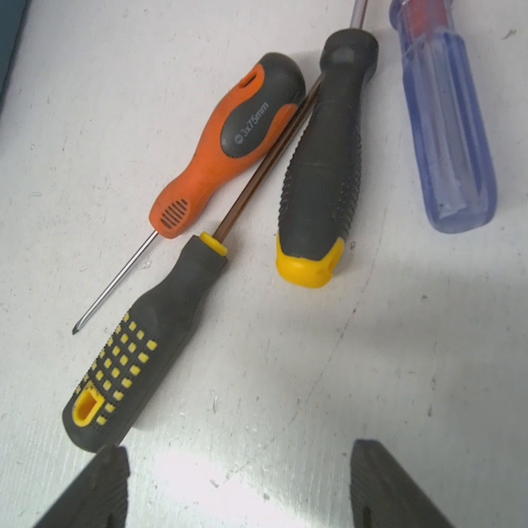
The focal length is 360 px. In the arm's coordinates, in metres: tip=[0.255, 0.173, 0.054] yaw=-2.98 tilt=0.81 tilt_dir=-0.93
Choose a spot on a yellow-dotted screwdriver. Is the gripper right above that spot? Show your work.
Yellow-dotted screwdriver: pixel (147, 352)
Where the gripper would land: (281, 421)
Gap right in the picture ≈ -0.046 m
Gap up in the picture ≈ 0.022 m
Picture right, in the arm's axes = (cos(yaw), sin(yaw)) = (cos(-2.98), sin(-2.98)) = (-0.987, -0.161)
Picture up, in the arm's axes = (-sin(yaw), cos(yaw)) = (0.161, -0.987)
Move = gap right · picture right + gap up · picture up = -0.046 · (-0.987, -0.161) + 0.022 · (0.161, -0.987) = (0.049, -0.014) m
New position = tip + move = (0.255, 0.173) + (0.049, -0.014) = (0.304, 0.159) m
Length of the move = √(0.049² + (-0.014)²) = 0.051 m
Lined up (within 0.02 m)? 0.051 ≥ 0.02, so no
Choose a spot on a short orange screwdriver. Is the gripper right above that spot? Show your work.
Short orange screwdriver: pixel (226, 142)
Where the gripper would land: (281, 421)
Gap right in the picture ≈ -0.013 m
Gap up in the picture ≈ 0.097 m
Picture right, in the arm's axes = (cos(yaw), sin(yaw)) = (cos(-2.98), sin(-2.98)) = (-0.987, -0.161)
Picture up, in the arm's axes = (-sin(yaw), cos(yaw)) = (0.161, -0.987)
Move = gap right · picture right + gap up · picture up = -0.013 · (-0.987, -0.161) + 0.097 · (0.161, -0.987) = (0.028, -0.094) m
New position = tip + move = (0.255, 0.173) + (0.028, -0.094) = (0.283, 0.079) m
Length of the move = √(0.028² + (-0.094)²) = 0.098 m
Lined up (within 0.02 m)? 0.098 ≥ 0.02, so no
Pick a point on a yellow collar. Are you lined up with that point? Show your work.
Yellow collar: pixel (214, 245)
Where the gripper would land: (281, 421)
Gap right in the picture ≈ -0.021 m
Gap up in the picture ≈ 0.061 m
Picture right, in the arm's axes = (cos(yaw), sin(yaw)) = (cos(-2.98), sin(-2.98)) = (-0.987, -0.161)
Picture up, in the arm's axes = (-sin(yaw), cos(yaw)) = (0.161, -0.987)
Move = gap right · picture right + gap up · picture up = -0.021 · (-0.987, -0.161) + 0.061 · (0.161, -0.987) = (0.031, -0.057) m
New position = tip + move = (0.255, 0.173) + (0.031, -0.057) = (0.286, 0.116) m
Length of the move = √(0.031² + (-0.057)²) = 0.065 m
Lined up (within 0.02 m)? 0.065 ≥ 0.02, so no
